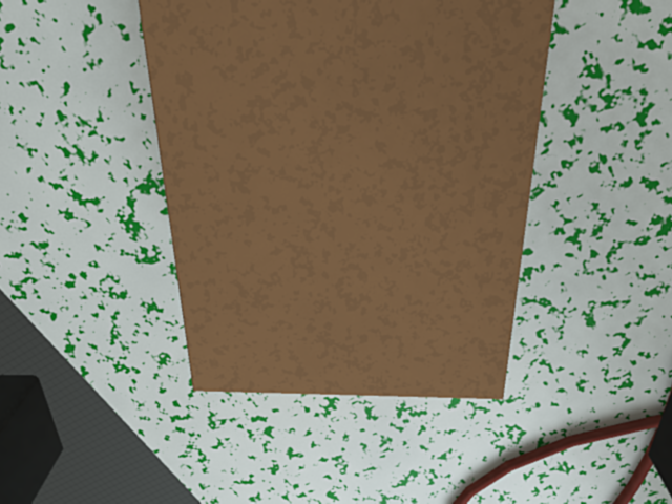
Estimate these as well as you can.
From this vantage point, how far off is the spot at x=120, y=323 (metres)? Round it. Tell me briefly.
Answer: Looks like 0.25 meters.
How far off is the box located at x=348, y=187 from whoever took this picture (metres)? Round it. Tell me briefly.
Answer: 0.17 meters.
Compare the depth of the spot at x=261, y=203 and the spot at x=120, y=420. Which is farther? Answer in a sentence.
Answer: My answer is the spot at x=120, y=420.
The spot at x=374, y=233 is how far from the camera (metres)? Round it. Tell me briefly.
Answer: Roughly 0.17 meters.
Please estimate how far the spot at x=5, y=345 lies from the box located at x=348, y=187. Give it in metres. Round it. Answer in a sentence.
Answer: I'd say 1.12 meters.
Tell me the distance between the spot at x=120, y=420 and the spot at x=288, y=234. Give it in metres. Round it. Answer in a sentence.
Answer: That's roughly 1.10 meters.
The spot at x=5, y=345 nearer to the lens than the spot at x=410, y=98?
Answer: no
what depth is the spot at x=288, y=234 at
Give it in metres. Round it. Tell me briefly.
Answer: Roughly 0.18 meters.
